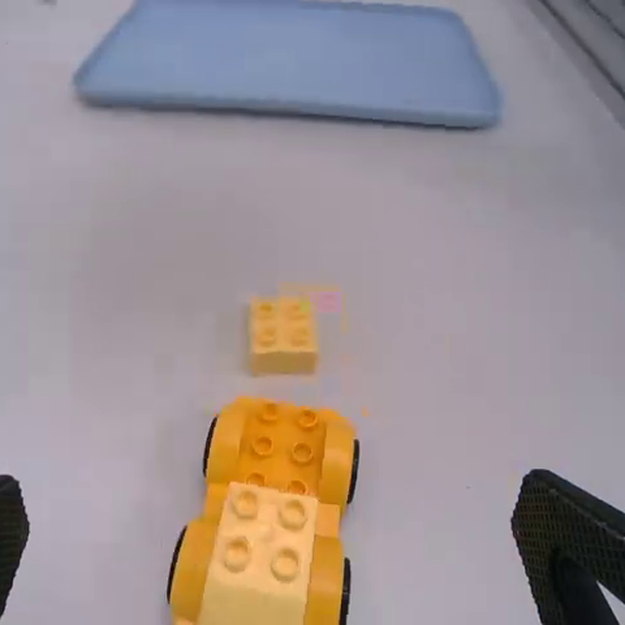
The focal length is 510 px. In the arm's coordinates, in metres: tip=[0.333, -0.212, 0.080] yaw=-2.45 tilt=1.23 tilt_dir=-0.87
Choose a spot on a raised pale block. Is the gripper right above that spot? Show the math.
Raised pale block: at (262, 554)
Where the gripper would land: (280, 617)
Offset right in the picture ≈ -0.006 m
Offset up in the picture ≈ 0.018 m
Picture right, in the arm's axes = (cos(yaw), sin(yaw)) = (cos(-2.45), sin(-2.45)) = (-0.770, -0.638)
Picture up, in the arm's axes = (-sin(yaw), cos(yaw)) = (0.638, -0.770)
Move = offset right · picture right + offset up · picture up = -0.006 · (-0.770, -0.638) + 0.018 · (0.638, -0.770) = (0.016, -0.010) m
Goal = tip + move = (0.333, -0.212) + (0.016, -0.010) = (0.349, -0.222) m
Distance to move = √(0.016² + (-0.010)²) = 0.019 m
Lined up (within 0.02 m)? 0.019 < 0.02, so yes
